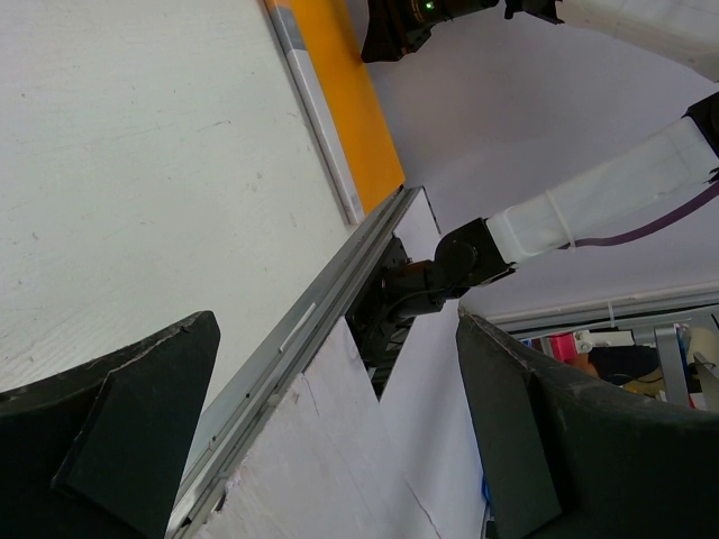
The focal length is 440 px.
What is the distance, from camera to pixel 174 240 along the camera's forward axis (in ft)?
0.921

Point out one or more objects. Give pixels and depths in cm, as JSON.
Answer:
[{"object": "folder", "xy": [348, 101], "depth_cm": 55.4}, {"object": "rail", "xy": [326, 303], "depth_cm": 43.5}]

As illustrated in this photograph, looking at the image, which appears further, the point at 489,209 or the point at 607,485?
the point at 489,209

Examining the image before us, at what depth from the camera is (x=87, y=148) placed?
24.1cm

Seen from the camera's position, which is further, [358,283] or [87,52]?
[358,283]

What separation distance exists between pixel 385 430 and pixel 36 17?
452mm

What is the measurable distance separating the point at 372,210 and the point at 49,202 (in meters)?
0.417

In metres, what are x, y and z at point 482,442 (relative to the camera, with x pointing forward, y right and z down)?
(0.123, 0.037, 0.048)

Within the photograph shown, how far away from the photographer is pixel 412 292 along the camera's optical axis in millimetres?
500

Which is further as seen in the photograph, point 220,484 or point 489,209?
point 489,209

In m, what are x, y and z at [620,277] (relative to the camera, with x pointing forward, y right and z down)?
(0.736, 0.454, 0.007)

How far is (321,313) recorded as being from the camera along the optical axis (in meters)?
0.424

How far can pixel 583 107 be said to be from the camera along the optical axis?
0.630 metres

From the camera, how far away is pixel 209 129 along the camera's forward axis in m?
0.330

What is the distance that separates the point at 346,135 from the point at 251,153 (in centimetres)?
18.3

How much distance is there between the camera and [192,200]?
11.88 inches

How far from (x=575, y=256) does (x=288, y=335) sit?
1.894 ft

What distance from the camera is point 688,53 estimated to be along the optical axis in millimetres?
396
